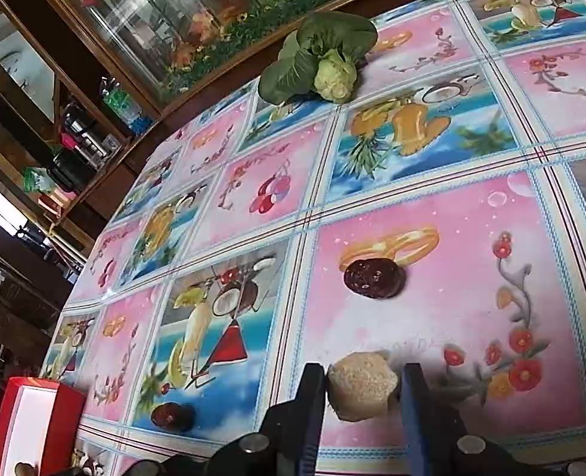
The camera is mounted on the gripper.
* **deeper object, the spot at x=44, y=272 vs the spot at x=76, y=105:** The spot at x=44, y=272
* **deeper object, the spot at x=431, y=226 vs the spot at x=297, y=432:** The spot at x=431, y=226
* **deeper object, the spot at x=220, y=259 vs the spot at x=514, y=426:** The spot at x=220, y=259
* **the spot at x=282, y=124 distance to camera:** 386 millimeters
